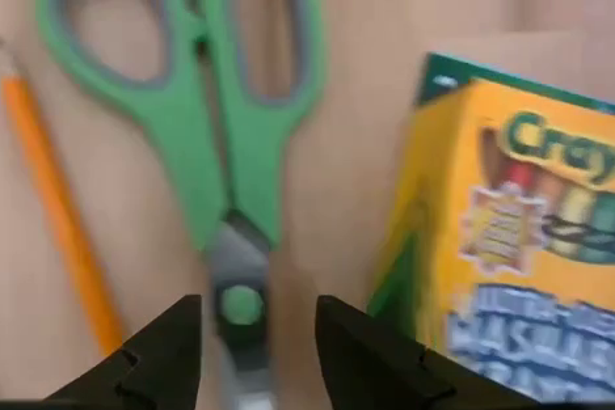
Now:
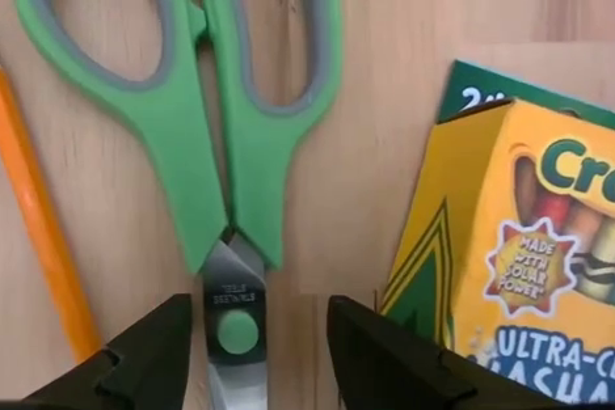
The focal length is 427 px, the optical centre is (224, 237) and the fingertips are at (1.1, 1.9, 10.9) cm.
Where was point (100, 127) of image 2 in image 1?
[113, 126]
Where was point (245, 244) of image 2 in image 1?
[247, 225]
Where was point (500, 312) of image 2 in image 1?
[478, 271]
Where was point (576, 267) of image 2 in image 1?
[546, 228]
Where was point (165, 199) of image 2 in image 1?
[174, 191]
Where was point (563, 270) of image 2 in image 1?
[533, 231]
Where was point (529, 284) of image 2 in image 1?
[503, 245]
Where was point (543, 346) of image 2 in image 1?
[519, 301]
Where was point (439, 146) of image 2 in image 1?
[417, 128]
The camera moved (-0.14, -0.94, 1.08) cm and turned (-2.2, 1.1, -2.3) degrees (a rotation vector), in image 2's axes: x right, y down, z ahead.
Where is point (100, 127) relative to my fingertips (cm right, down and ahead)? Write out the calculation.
Match in image 1: (113, 126)
Lens distortion: small
Without the rotation = (113, 126) rotated by (2.2, -1.1, 2.3) degrees = (108, 103)
Parallax in y = 103 − 127 = -24 px
Pixels from centre = 103 − 237 = -134 px
Depth = (focal length × move down − pixels from centre × move ahead) / parallax = (427 × (-0.94) − (-134) × 1.08) / (-24) = (-401.38 − (-144.72)) / (-24) = -256.66 / (-24) = 10.7 cm
Right of the camera = (x − centre x) × depth / focal length = (100 − 224) × 10.7 / 427 = -3.1 cm
Down from the camera = (y − centre y) × depth / focal length = (127 − 237) × 10.7 / 427 = -2.8 cm
From the fingertips = (right, down, depth) − fingertips = (-3.1, -2.8, 10.7) − (1.1, 1.9, 10.9) = (-4.2, -4.7, -0.2) cm
Would closing now pinch that exact spot? no
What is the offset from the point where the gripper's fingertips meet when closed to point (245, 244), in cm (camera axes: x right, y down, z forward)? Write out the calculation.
Match in image 1: (247, 225)
Lens distortion: small
Without the rotation = (247, 225) rotated by (2.2, -1.1, 2.3) degrees = (240, 209)
Parallax in y = 209 − 244 = -35 px
Pixels from centre = 209 − 237 = -28 px
Depth = (focal length × move down − pixels from centre × move ahead) / parallax = (427 × (-0.94) − (-28) × 1.08) / (-35) = (-401.38 − (-30.24)) / (-35) = -371.14 / (-35) = 10.6 cm
Right of the camera = (x − centre x) × depth / focal length = (245 − 224) × 10.6 / 427 = 0.5 cm
Down from the camera = (y − centre y) × depth / focal length = (244 − 237) × 10.6 / 427 = 0.2 cm
From the fingertips = (right, down, depth) − fingertips = (0.5, 0.2, 10.6) − (1.1, 1.9, 10.9) = (-0.6, -1.7, -0.3) cm
Would closing now pinch that exact spot? maybe
